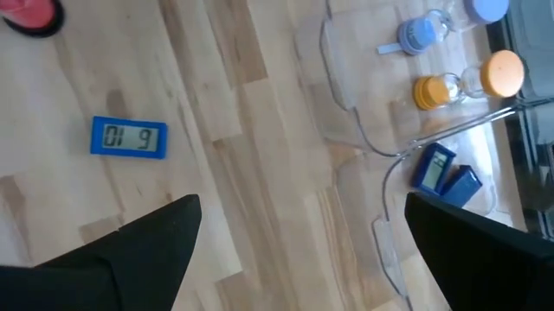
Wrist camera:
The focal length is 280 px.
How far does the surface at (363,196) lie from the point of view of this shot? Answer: 341 millimeters
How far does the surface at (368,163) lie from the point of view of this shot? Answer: 341 millimeters
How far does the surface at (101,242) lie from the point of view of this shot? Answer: 66 millimeters
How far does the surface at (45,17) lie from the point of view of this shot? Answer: 239 millimeters
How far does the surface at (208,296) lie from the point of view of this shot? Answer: 296 millimeters
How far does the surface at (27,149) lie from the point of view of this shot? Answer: 248 millimeters
